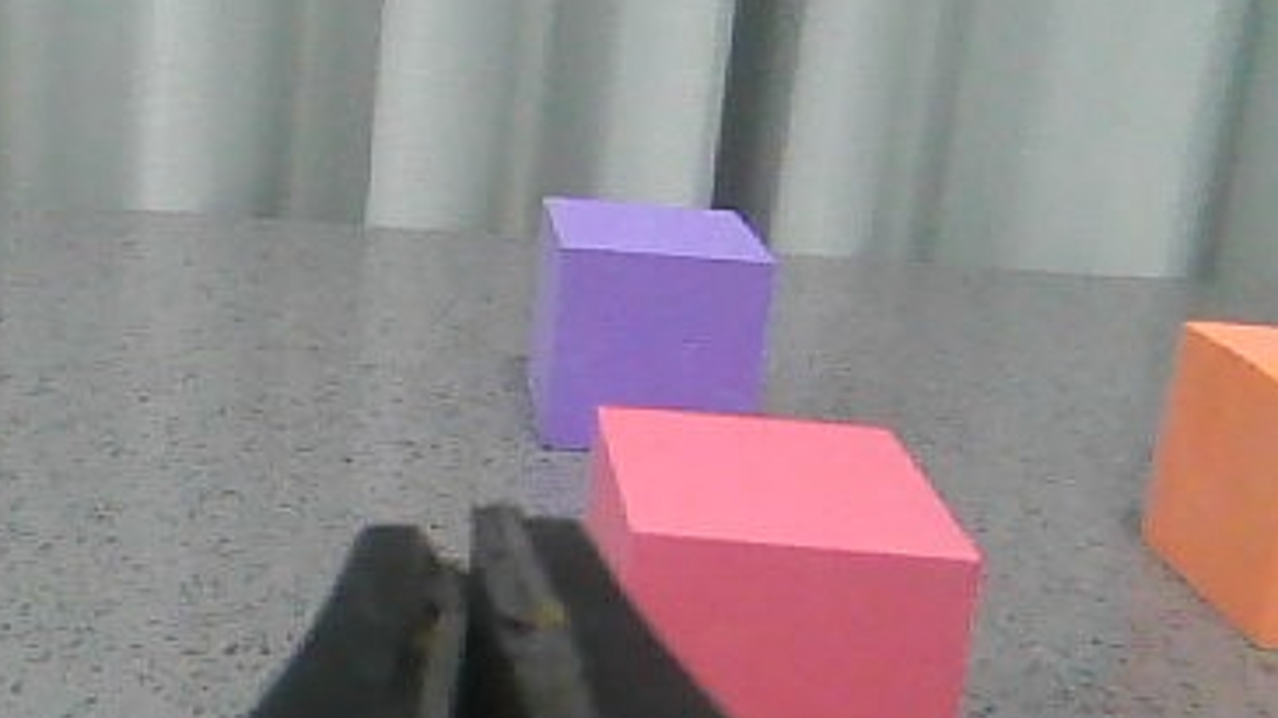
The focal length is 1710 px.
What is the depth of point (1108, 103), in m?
0.744
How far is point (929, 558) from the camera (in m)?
0.289
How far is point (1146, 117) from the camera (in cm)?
74.0
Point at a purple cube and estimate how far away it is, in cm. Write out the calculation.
Pixel: (649, 288)
Opposite edges: (537, 320), (763, 339)
Size in pixels = √((763 - 537)² + (339 - 320)²) = 227 px
Real size ≈ 6.4 cm
Distance from the camera = focal length · real size / size in pixels = 1710 · 6.4 / 227 = 48.2 cm
